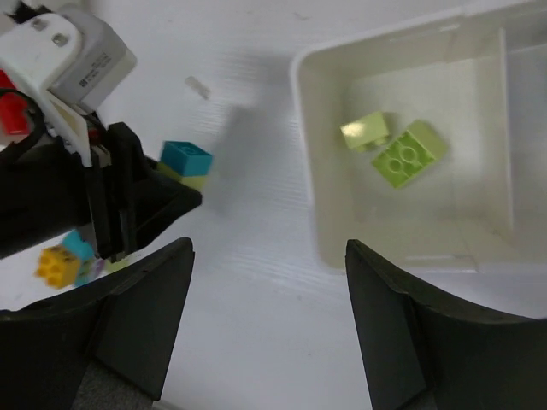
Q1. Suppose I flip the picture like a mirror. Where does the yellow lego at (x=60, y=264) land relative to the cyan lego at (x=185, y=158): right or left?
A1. Right

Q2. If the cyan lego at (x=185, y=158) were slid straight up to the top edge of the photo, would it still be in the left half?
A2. Yes

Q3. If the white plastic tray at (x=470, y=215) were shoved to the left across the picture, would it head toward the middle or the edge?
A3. The middle

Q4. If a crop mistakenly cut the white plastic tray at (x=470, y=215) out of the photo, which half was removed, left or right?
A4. Right

